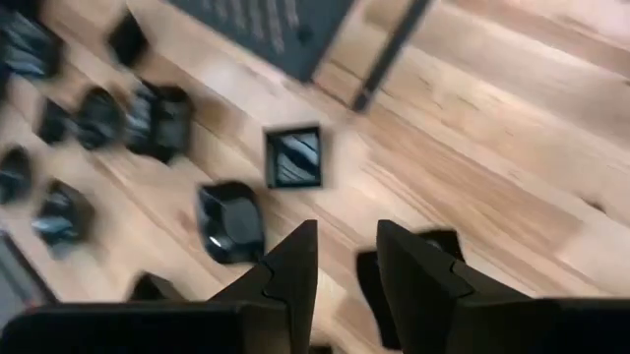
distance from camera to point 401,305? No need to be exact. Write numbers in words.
Eight centimetres
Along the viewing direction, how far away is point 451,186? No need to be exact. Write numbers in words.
Twenty-seven centimetres
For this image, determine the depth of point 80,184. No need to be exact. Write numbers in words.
Forty-seven centimetres
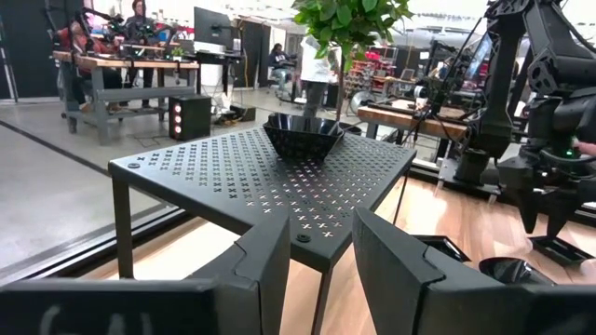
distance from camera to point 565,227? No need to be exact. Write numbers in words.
Fifty-nine centimetres
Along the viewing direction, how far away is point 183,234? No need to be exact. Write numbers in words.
Forty centimetres
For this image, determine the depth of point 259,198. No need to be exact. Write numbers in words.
Twenty-four centimetres
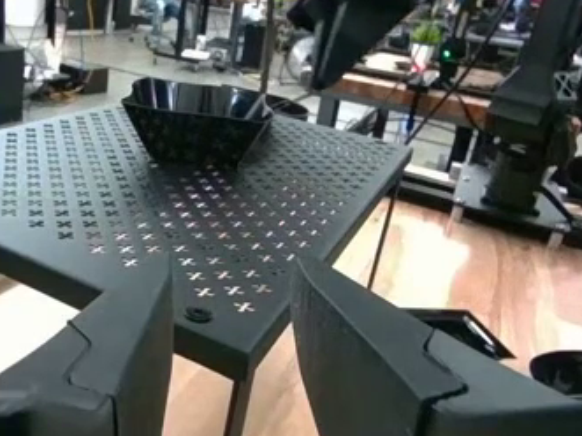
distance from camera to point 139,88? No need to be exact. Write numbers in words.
Thirty-six centimetres
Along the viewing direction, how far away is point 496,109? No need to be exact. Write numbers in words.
Seventy-one centimetres
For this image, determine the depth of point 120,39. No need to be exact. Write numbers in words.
Four hundred twenty-six centimetres
